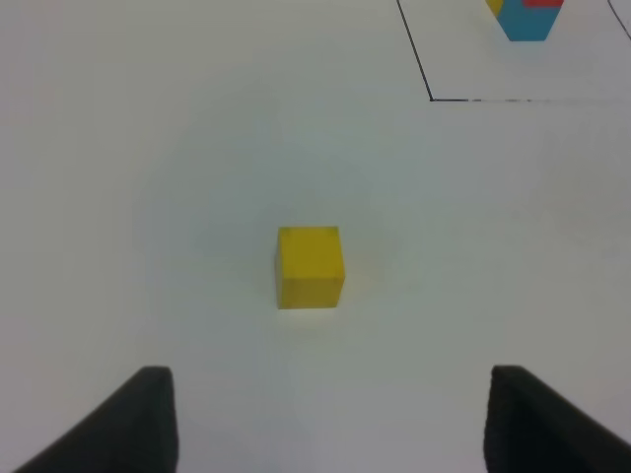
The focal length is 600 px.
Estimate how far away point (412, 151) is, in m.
0.493
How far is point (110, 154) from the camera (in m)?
0.458
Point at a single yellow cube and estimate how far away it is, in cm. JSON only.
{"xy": [309, 267], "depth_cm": 36.5}
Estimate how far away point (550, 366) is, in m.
0.391
